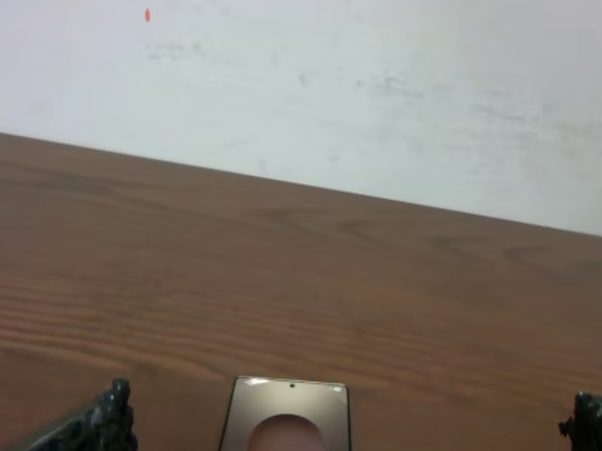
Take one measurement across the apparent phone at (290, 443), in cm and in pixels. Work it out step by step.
Physical span ≈ 7.7 cm
Edge pixels: (220, 443), (349, 443)
Span in the image = 349 − 220 = 129 px
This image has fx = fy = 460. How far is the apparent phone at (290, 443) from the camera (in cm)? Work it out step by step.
Depth = focal length × physical span ÷ span in the image = 460 × 7.7 ÷ 129 = 27.5 cm
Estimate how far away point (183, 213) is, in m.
0.489
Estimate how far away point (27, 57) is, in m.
0.517
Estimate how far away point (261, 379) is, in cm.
31.1
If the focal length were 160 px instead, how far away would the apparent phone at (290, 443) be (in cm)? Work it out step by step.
Depth = focal length × physical span ÷ span in the image = 160 × 7.7 ÷ 129 = 9.6 cm
